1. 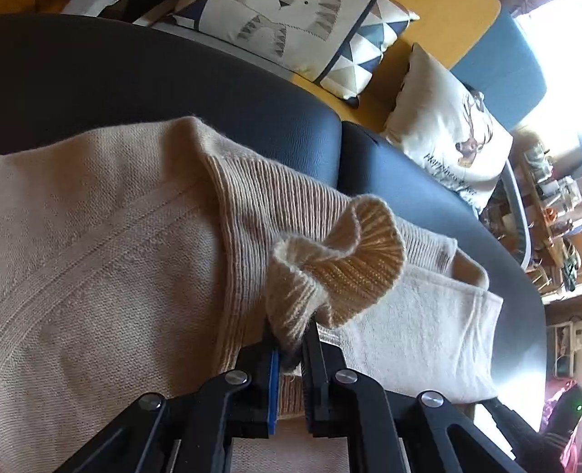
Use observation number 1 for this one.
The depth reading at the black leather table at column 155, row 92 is 19.9 centimeters.
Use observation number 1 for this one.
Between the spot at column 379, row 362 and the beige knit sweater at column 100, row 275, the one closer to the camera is the beige knit sweater at column 100, row 275.
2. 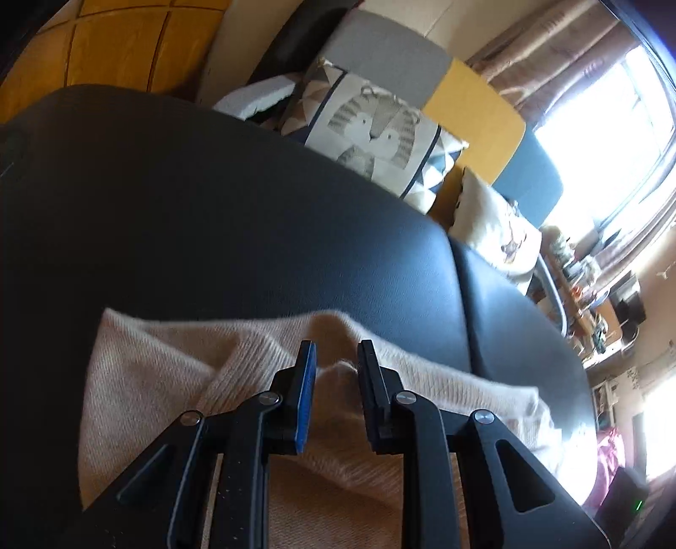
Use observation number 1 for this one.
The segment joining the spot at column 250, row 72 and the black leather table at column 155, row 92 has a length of 10.8 centimeters.
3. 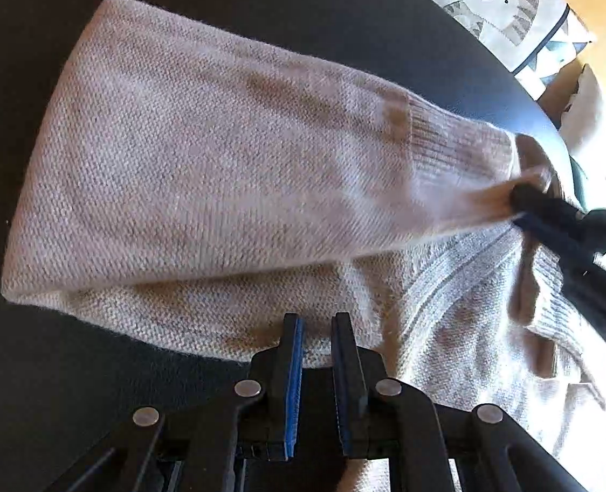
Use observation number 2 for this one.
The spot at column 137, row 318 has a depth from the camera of 13.2 centimeters.
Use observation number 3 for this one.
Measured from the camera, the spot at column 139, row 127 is 11.3 centimeters away.
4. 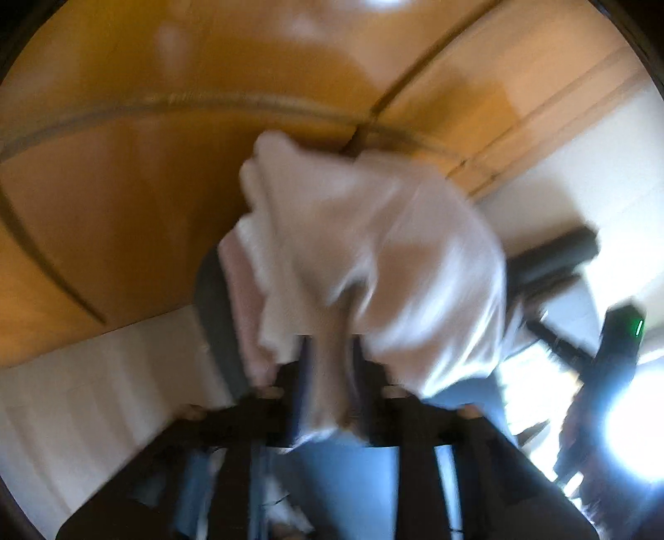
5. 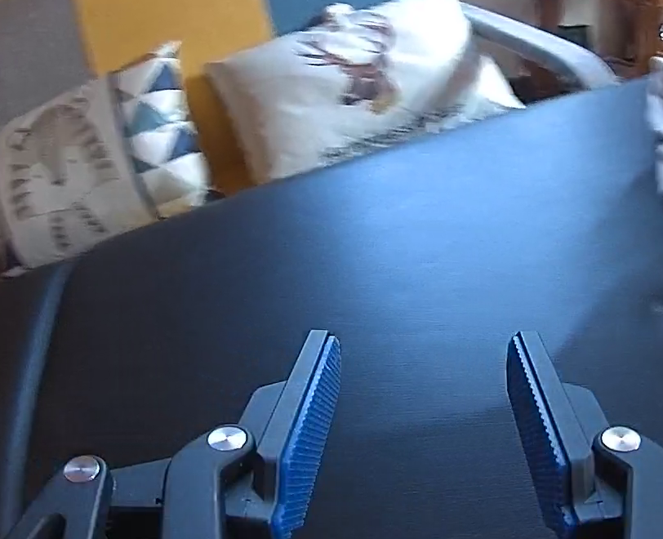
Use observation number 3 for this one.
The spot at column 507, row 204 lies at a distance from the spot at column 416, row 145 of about 6.0 centimeters.
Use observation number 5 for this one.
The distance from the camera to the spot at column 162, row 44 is 85.1 centimeters.
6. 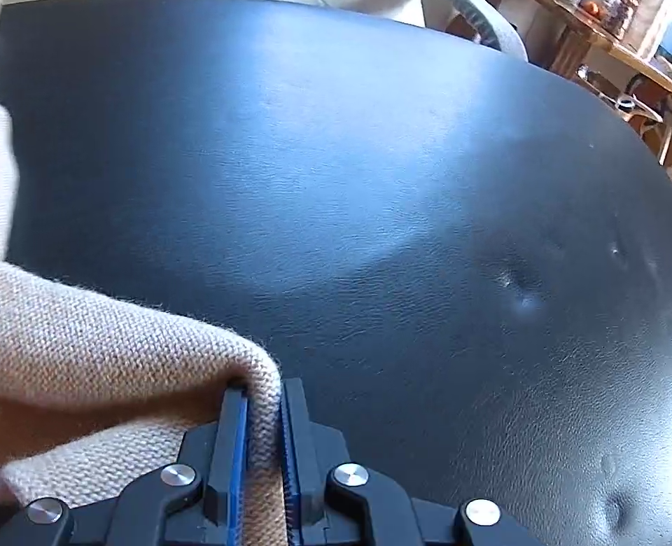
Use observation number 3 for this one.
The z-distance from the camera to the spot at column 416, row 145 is 16.2 centimeters.
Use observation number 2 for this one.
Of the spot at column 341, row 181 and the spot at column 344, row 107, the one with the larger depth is the spot at column 344, row 107.
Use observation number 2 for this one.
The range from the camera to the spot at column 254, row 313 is 17.7 centimeters.
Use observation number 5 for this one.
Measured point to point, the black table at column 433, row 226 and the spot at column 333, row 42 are 56.3 centimeters apart.
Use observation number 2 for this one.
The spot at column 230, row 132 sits 28.8 centimeters from the camera.
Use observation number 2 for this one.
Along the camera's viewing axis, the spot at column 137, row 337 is 11.4 centimeters out.
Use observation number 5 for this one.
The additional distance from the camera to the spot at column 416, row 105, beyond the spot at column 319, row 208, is 36.1 centimeters.
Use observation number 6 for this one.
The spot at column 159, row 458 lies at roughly 10.2 centimeters from the camera.
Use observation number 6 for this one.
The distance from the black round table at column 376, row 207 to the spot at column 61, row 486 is 19.9 centimeters.
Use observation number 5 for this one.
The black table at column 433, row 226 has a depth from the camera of 38.8 centimeters.
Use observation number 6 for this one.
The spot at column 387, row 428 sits 16.8 centimeters from the camera.
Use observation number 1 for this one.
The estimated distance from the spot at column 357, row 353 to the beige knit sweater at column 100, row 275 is 18.1 centimeters.
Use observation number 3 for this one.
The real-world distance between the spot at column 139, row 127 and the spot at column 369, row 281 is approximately 11.6 centimeters.
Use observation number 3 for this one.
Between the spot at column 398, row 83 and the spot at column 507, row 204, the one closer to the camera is the spot at column 507, row 204.
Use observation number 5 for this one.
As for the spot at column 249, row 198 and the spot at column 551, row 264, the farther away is the spot at column 249, row 198.
